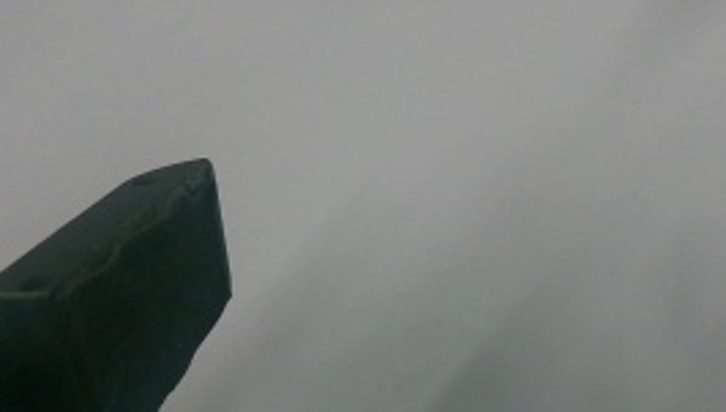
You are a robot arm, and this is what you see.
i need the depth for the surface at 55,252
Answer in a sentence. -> Seen from the camera, the surface at 55,252 lies at a depth of 0.073 m.
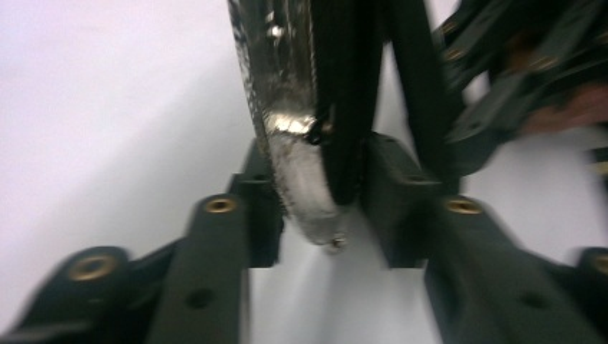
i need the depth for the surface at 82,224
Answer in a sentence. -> Seen from the camera, the surface at 82,224 lies at a depth of 0.140 m.
